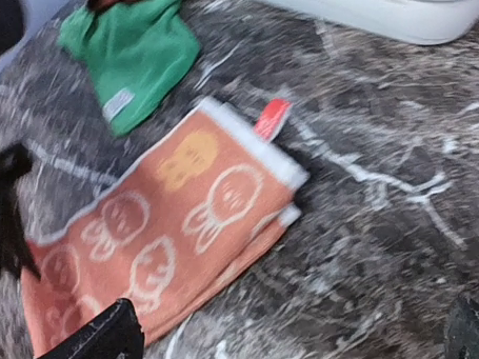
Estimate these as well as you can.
1. In the gripper's frame of reference, is the green towel at (137,48) up or down from the jaws' axis, and how much? A rough figure will do.
up by 2 cm
2. How far apart sideways are the gripper tips and the orange towel at (200,206), and in what direction? A rough figure will do.
left by 7 cm
3. how far sideways is the green towel at (137,48) from the tool tip
A rough figure will do.
left by 18 cm
4. Would the gripper have to move left or right to meet the red tag at (273,119)?
left
5. What forward distance along the gripper's axis separates the fingertips from the red tag at (273,119)? A rough figure will do.
roughly 20 cm
6. Is the orange towel at (200,206) beyond where the jaws end up after a 29 cm advance along their pointing direction? (yes/no)
no
7. would 50 cm of forward travel leave the gripper short of the green towel at (137,48)
(yes/no)
no
